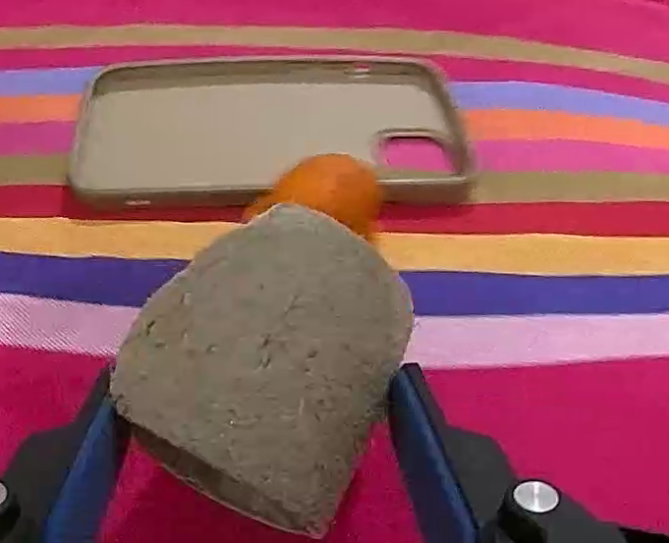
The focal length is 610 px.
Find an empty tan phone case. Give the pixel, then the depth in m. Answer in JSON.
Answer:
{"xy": [273, 133], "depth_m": 0.226}

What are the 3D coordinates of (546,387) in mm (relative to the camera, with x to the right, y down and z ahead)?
(62, 34, 168)

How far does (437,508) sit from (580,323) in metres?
0.12

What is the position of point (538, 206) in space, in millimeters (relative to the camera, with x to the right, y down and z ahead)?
(77, -23, 219)

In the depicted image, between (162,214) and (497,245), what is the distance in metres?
0.12

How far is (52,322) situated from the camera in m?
0.17

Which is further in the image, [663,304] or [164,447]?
[663,304]

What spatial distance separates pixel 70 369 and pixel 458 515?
0.12 meters

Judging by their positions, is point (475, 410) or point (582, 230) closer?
point (475, 410)

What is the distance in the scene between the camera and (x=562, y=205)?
0.22 metres

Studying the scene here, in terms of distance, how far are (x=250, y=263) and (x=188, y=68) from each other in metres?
0.16

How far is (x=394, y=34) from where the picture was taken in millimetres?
276

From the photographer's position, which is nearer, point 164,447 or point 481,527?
point 481,527

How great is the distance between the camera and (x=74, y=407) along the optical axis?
5.95 inches

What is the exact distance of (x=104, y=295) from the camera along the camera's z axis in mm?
176

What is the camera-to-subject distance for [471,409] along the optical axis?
6.38 inches

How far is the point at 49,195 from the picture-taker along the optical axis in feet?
0.66

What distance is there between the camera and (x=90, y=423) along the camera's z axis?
0.09m
